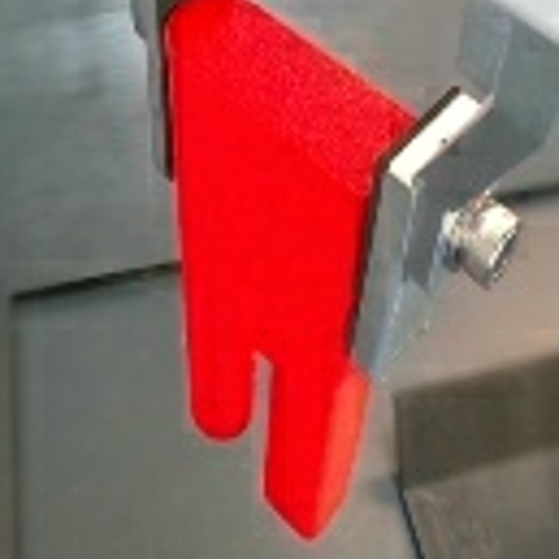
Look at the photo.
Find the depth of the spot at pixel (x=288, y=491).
about 18.6 cm
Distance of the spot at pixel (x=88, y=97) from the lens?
about 41.9 cm
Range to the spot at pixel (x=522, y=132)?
about 10.0 cm
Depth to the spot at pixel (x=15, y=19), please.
about 40.8 cm
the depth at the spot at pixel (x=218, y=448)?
about 37.8 cm
